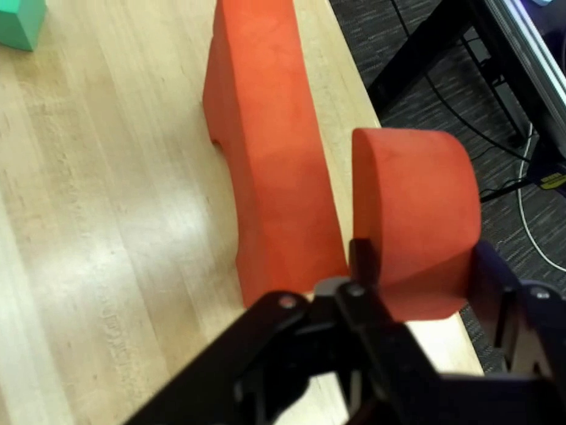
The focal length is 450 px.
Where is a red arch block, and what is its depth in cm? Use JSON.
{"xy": [418, 219], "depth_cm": 15.2}
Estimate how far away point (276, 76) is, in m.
0.217
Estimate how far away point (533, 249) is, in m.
1.741
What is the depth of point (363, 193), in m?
0.179
